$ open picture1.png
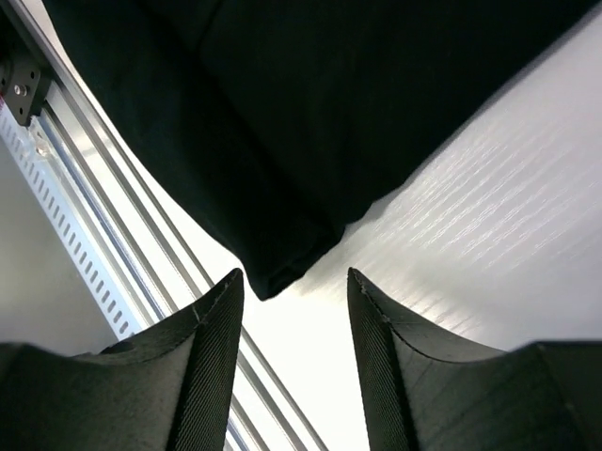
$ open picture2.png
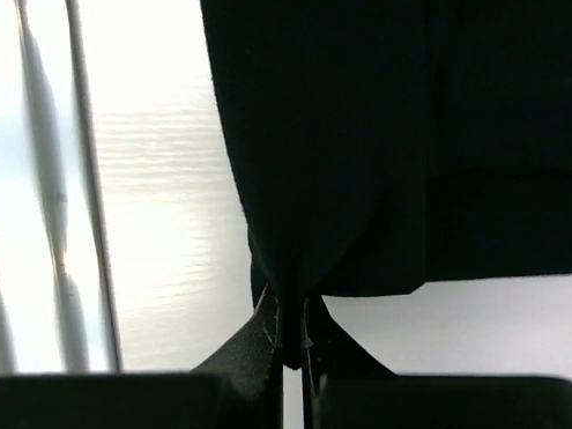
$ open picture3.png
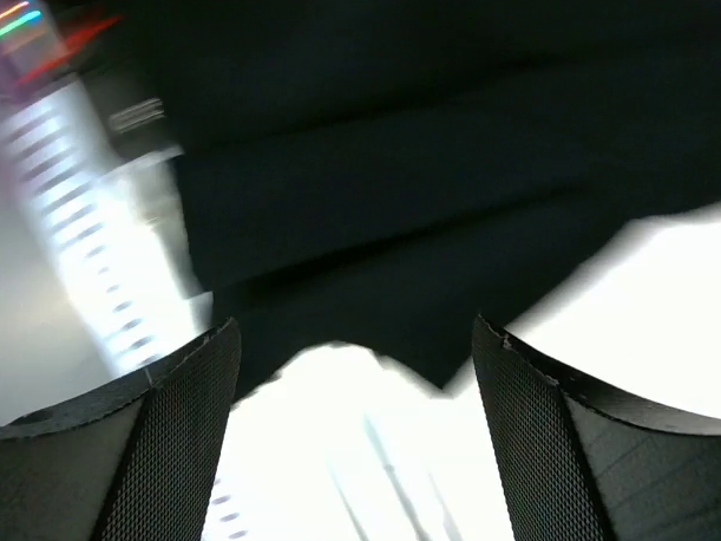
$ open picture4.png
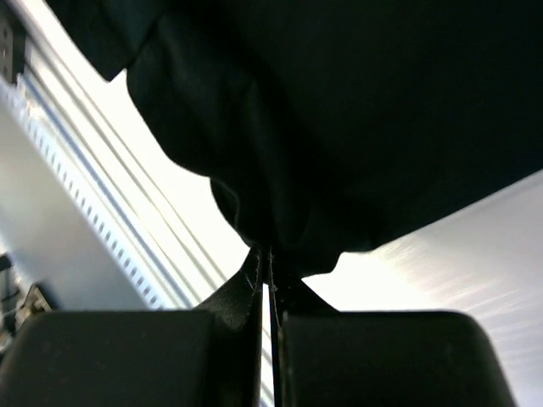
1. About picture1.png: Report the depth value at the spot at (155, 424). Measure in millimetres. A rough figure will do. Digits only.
62
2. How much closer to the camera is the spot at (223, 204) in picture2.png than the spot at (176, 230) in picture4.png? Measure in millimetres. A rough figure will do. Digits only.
64
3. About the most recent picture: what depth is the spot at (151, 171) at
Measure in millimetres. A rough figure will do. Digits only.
246
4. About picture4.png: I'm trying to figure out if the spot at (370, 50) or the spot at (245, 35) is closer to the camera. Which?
spot at (370, 50)
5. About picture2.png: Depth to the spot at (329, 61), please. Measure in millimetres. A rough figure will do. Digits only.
173
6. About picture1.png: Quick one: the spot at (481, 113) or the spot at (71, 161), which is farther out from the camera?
spot at (71, 161)
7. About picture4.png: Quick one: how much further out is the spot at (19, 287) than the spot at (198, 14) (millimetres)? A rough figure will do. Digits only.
474
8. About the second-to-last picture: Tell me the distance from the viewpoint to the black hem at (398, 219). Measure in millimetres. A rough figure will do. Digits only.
226
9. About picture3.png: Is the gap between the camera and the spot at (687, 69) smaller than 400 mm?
yes
